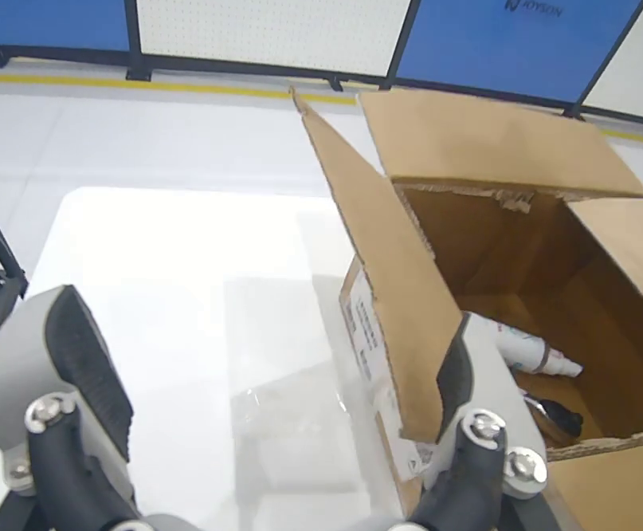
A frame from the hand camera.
Prompt: Could you estimate how far point (151,76) is from the camera?
A) 1.4 metres
B) 2.2 metres
C) 0.8 metres
D) 3.5 metres
Response: B

Prompt: Could you estimate how far the white label at (365,329) is from the camera?
A) 0.2 metres
B) 0.1 metres
C) 0.7 metres
D) 0.4 metres
Response: D

Prompt: Could you estimate how far point (182,212) is from the camera?
A) 1.1 metres
B) 0.7 metres
C) 0.3 metres
D) 0.5 metres
Response: D

Prompt: Could you estimate how far point (89,7) is from the camera?
A) 1.9 metres
B) 0.9 metres
Response: A

Prompt: Could you estimate how far point (231,66) is from the camera?
A) 1.1 metres
B) 2.3 metres
C) 1.6 metres
Response: B

Prompt: Could you estimate how far point (269,247) is from the camera?
A) 0.3 metres
B) 0.1 metres
C) 0.5 metres
Response: C

Prompt: Give an estimate of the distance between the white label at (365,329) and point (368,138).
A) 2.0 metres
B) 1.1 metres
Response: A

Prompt: Calculate the distance from point (182,212) to point (231,66).
A) 0.4 metres
B) 1.2 metres
C) 0.7 metres
D) 2.1 metres
Response: D

